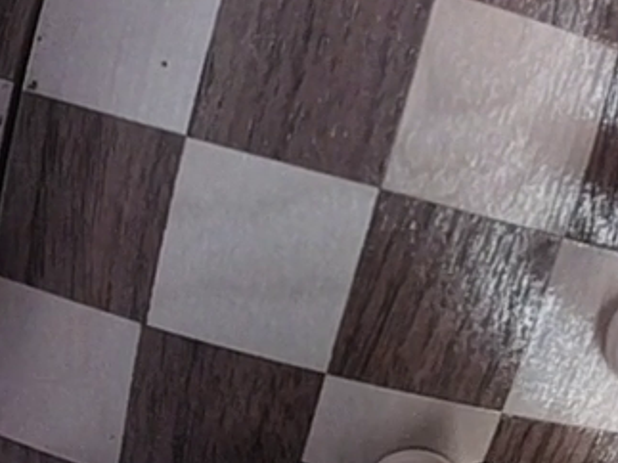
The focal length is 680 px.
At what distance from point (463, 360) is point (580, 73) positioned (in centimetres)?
4.8

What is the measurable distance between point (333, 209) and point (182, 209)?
0.90 inches

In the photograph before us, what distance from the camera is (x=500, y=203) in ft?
0.324

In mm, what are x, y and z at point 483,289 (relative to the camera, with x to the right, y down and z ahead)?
(27, 9, 102)

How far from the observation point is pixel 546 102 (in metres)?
0.095

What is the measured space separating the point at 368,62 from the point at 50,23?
0.163ft

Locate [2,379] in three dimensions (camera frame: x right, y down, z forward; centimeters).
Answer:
(-5.4, 2.7, 11.0)

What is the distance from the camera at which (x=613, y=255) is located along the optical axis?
0.327 ft

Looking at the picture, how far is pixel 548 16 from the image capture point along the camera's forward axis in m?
0.092

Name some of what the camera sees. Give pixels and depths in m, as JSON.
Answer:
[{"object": "board", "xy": [245, 257], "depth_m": 0.102}]

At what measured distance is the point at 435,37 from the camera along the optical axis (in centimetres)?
9.4

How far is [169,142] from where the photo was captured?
0.099 meters

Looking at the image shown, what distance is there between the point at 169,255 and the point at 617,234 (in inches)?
2.75

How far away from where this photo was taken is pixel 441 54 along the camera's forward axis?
0.094 meters

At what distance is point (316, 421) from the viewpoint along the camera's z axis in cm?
10.8
